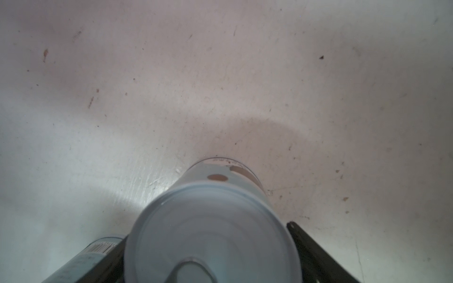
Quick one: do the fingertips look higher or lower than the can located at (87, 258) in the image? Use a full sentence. The fingertips are higher in the image.
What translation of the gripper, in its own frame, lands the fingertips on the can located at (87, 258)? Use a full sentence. The gripper-frame move from the fingertips to the can located at (87, 258) is 9.1 centimetres to the left, 3.3 centimetres down and 0.4 centimetres forward.
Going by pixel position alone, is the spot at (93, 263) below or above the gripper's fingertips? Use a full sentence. The spot at (93, 263) appears below the gripper's fingertips in the photo.
